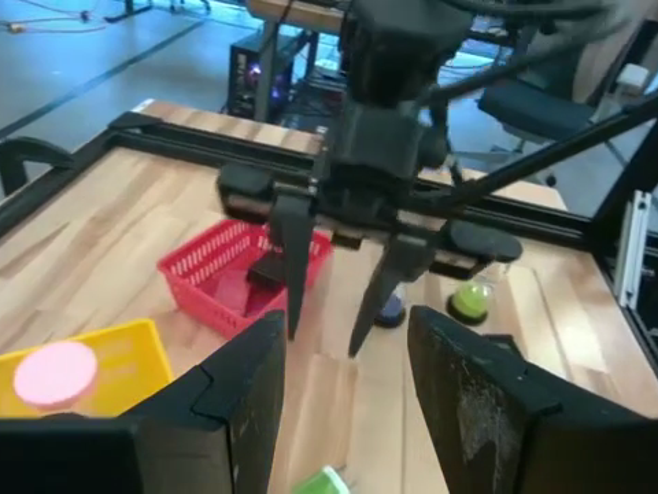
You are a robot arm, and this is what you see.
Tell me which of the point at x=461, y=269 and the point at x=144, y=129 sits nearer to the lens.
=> The point at x=461, y=269
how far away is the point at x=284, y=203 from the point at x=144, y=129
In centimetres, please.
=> ~50.1 cm
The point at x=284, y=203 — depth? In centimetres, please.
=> ~27.9 cm
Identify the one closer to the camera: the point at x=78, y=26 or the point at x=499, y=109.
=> The point at x=499, y=109
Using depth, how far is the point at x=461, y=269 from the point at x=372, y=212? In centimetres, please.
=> ~7.7 cm
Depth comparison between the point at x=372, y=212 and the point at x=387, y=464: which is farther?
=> The point at x=387, y=464
